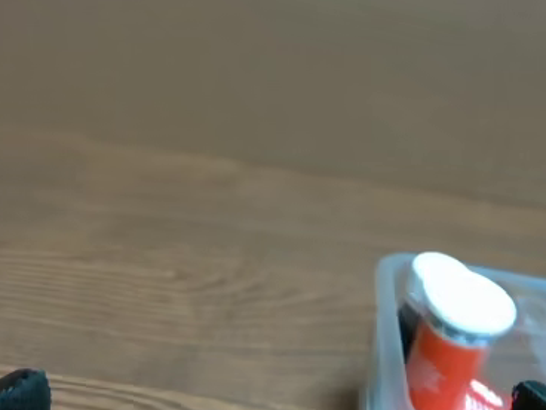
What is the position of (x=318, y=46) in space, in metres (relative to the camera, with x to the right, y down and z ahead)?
(0.050, -0.175, 0.544)

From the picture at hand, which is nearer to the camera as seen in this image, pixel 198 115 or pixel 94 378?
pixel 94 378

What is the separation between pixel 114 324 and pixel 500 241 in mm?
411

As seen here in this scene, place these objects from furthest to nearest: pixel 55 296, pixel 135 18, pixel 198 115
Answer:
pixel 198 115 > pixel 135 18 > pixel 55 296

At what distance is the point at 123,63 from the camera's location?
1.851ft

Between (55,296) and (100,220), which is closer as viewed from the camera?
(55,296)

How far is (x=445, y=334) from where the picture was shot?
178 mm

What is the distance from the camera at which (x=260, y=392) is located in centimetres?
30.0

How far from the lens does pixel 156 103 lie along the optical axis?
1.917 feet

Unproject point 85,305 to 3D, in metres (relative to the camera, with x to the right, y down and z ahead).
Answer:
(-0.136, 0.073, 0.347)

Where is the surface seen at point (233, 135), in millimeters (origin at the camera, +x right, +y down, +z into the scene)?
(-48, -84, 598)

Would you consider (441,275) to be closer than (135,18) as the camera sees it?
Yes

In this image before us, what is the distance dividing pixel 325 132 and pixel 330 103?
0.04 m

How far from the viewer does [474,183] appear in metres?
0.61

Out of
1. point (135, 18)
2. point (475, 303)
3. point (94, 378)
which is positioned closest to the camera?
point (475, 303)

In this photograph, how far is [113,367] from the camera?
0.30m

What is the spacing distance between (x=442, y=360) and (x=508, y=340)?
137 millimetres

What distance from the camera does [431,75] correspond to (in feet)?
1.81

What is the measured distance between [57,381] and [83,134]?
0.39 m

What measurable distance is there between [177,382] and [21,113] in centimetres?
45.1

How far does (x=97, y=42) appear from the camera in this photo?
1.822 feet

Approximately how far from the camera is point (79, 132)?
607 mm

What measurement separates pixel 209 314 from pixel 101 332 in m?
0.08
